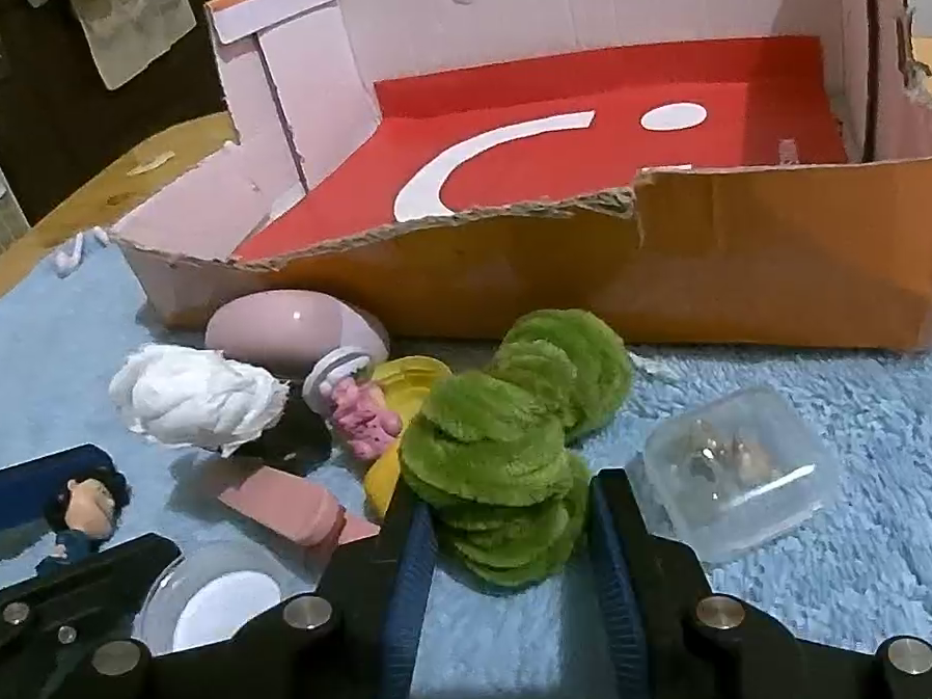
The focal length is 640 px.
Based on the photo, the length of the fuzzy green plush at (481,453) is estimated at 0.054 m.
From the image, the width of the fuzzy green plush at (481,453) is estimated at 0.033 m.
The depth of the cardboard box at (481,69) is 0.339 m.
